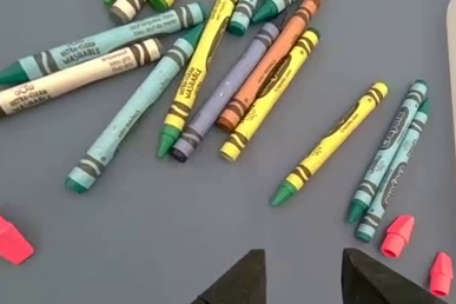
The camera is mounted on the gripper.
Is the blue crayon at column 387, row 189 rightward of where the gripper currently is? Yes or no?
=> yes
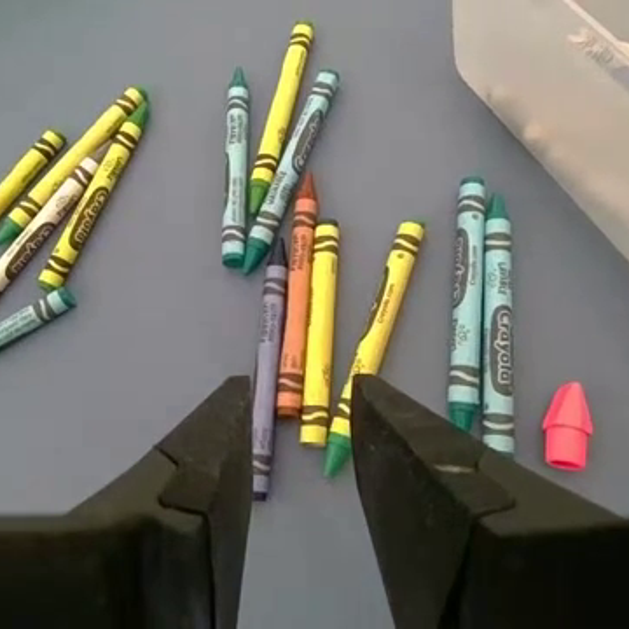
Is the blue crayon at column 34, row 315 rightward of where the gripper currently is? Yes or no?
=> no
